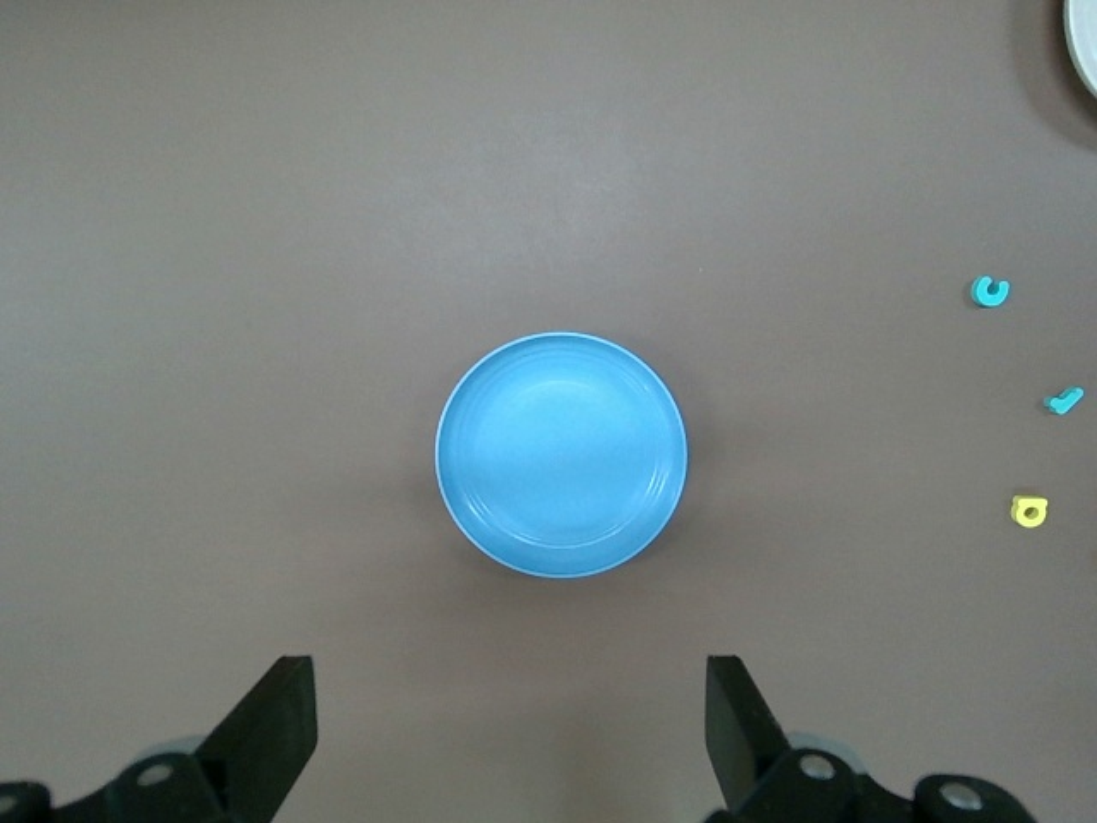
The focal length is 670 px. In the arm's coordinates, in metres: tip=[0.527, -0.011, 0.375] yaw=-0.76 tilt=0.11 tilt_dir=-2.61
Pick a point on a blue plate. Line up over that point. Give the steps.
Blue plate: at (561, 455)
Where the gripper would land: (554, 406)
Gap right in the picture ≈ 0.004 m
Gap up in the picture ≈ -0.040 m
Picture right, in the arm's axes = (cos(yaw), sin(yaw)) = (cos(-0.76), sin(-0.76)) = (0.725, -0.689)
Picture up, in the arm's axes = (-sin(yaw), cos(yaw)) = (0.689, 0.725)
Move = gap right × picture right + gap up × picture up = 0.004 × (0.725, -0.689) + (-0.040) × (0.689, 0.725) = (-0.025, -0.032) m
Target = tip + move = (0.527, -0.011) + (-0.025, -0.032) = (0.502, -0.043) m
Length of the move = √((-0.025)² + (-0.032)²) = 0.041 m
Lined up before moving (within 0.02 m)? 0.041 ≥ 0.02, so no
